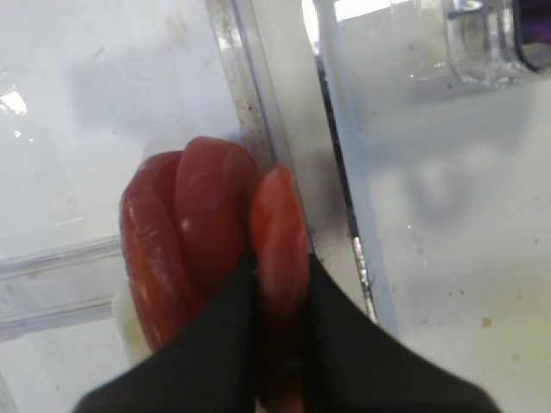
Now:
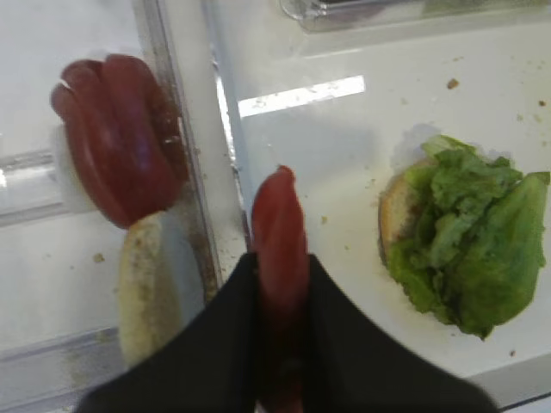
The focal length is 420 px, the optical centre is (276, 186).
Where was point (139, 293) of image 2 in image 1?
out of view
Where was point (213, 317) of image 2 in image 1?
on the gripper
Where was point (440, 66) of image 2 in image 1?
out of view
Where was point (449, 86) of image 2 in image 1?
out of view
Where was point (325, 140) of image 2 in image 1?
[497, 219]
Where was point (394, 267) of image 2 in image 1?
out of view
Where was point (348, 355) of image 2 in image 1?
on the gripper
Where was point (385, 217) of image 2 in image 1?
out of view
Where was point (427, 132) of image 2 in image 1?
out of view
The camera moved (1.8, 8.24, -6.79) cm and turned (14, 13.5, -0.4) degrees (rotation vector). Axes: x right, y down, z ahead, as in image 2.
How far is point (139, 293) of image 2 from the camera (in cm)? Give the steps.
In image 1: out of view, so can't triangulate
Depth by eye ≈ 15.2 cm
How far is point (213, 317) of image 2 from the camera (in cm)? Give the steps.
In image 1: it moves with the camera, so can't triangulate
Depth by eye ≈ 8.2 cm
